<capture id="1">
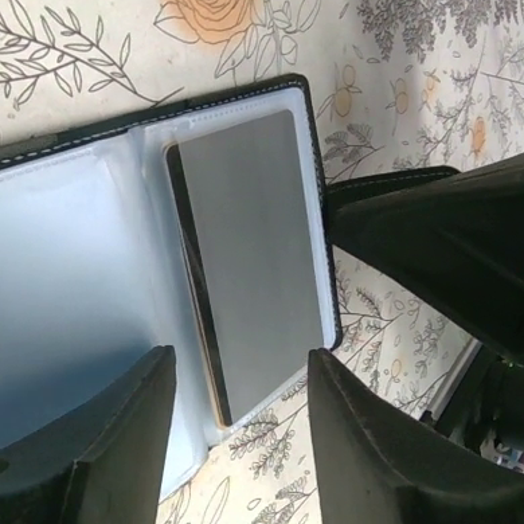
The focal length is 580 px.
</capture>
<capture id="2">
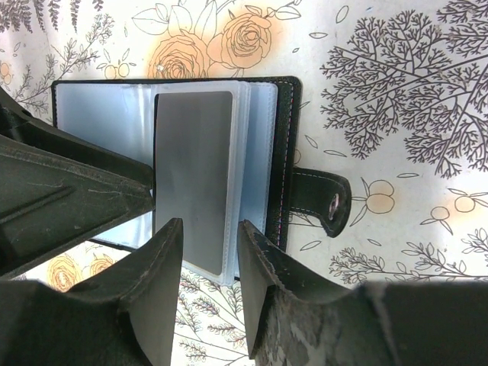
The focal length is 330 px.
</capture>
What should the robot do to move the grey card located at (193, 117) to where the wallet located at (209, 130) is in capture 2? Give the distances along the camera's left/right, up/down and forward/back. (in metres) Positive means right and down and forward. 0.008, 0.007, -0.006
